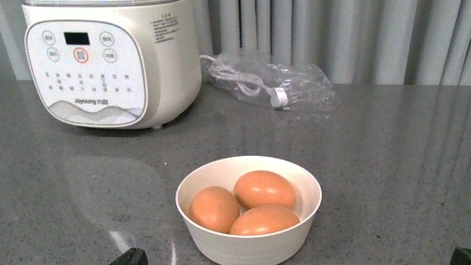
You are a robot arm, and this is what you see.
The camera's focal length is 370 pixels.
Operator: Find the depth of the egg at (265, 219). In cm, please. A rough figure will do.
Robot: 28 centimetres
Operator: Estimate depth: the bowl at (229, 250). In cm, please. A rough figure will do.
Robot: 27 centimetres
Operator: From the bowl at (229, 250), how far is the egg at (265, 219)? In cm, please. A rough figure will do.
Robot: 3 centimetres
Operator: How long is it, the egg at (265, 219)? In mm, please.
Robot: 49 millimetres
